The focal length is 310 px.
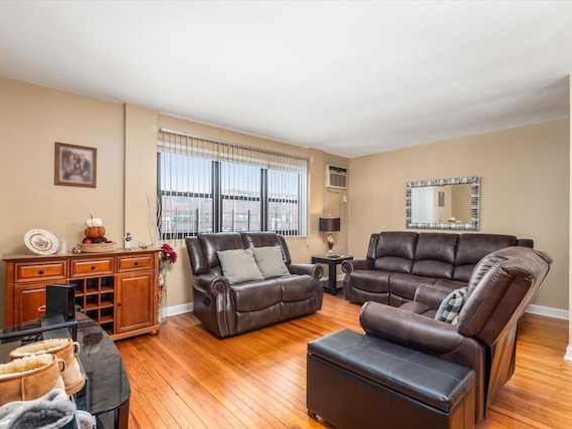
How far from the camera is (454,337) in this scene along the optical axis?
168 cm

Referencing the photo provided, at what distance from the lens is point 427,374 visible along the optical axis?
59.6 inches

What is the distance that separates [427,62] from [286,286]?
2594mm

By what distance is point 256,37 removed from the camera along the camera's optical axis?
2174mm

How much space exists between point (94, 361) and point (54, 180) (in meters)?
2.34

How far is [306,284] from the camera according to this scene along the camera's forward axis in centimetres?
373

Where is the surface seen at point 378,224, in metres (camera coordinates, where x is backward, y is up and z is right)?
(-5.71, -0.19, 1.72)

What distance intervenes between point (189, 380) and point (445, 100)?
3640 mm

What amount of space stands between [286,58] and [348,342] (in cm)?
215

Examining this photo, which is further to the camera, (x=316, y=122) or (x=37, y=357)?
(x=316, y=122)

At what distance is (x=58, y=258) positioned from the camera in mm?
2623

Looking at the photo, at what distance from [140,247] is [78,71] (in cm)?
173

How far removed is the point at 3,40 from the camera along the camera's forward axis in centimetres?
222

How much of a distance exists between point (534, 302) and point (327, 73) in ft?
13.0

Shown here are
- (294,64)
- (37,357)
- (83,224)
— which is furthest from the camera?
(83,224)

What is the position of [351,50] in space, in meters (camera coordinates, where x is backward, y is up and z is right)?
(-2.34, 1.25, 0.50)

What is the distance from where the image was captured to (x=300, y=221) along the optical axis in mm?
5382

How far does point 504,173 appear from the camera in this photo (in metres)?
4.27

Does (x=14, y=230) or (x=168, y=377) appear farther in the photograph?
(x=14, y=230)

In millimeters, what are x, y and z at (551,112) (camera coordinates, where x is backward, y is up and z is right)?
(-3629, 1205, 3117)

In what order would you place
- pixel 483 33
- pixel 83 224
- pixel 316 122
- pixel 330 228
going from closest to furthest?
pixel 483 33
pixel 83 224
pixel 316 122
pixel 330 228

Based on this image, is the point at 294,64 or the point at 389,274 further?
the point at 389,274

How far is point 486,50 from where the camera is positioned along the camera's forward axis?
234 cm
